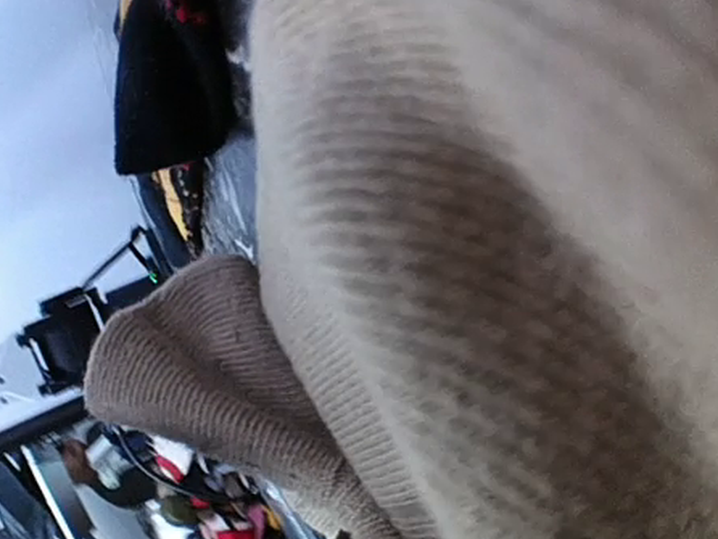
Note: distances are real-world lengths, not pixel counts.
how far away is the spot at pixel <251, 150> from the spot at pixel <23, 139>
Answer in a sentence. The distance is about 58.5 cm.
How much greater is the camera distance to the spot at pixel <16, 132> than to the spot at pixel <393, 483>? Tell me briefly. Looks like 46.7 cm.
Give me the range from the camera to the spot at pixel <251, 150>. Answer in a sentence. It's roughly 10.7 cm from the lens.
What's the camera's distance to the spot at pixel <409, 526>? Tell me briefly. Somewhere near 7.2 cm.
Checking: how far is the spot at pixel <448, 448> from my camera right now? Tell me briefly. Close to 5.0 cm.
depth from camera for the spot at pixel <23, 139>
Tell me briefly. 54.5 cm, roughly.
Along the viewing direction, how far away is the spot at pixel <358, 523>? Tell me briefly. Estimated at 7.9 cm.
